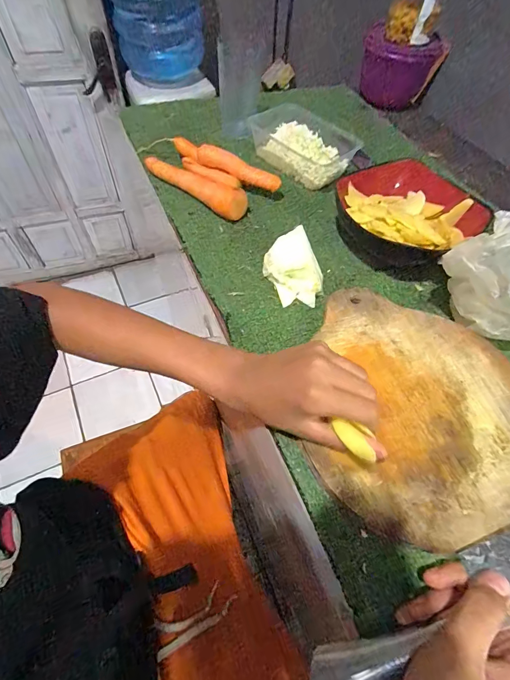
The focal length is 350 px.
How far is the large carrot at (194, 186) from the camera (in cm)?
51.1
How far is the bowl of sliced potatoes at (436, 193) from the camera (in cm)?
47.1
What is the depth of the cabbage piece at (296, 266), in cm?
41.4
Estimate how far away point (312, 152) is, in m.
0.550
